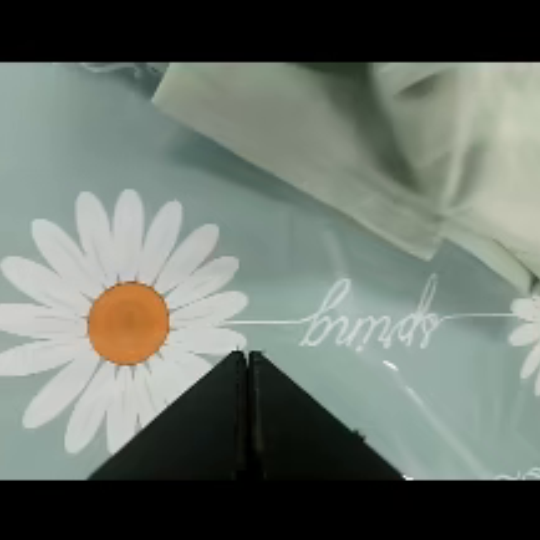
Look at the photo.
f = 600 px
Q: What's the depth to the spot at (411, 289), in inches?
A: Around 13.9 inches.
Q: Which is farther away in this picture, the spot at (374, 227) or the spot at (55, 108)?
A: The spot at (374, 227).
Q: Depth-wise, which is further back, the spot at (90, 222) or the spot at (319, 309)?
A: The spot at (319, 309).
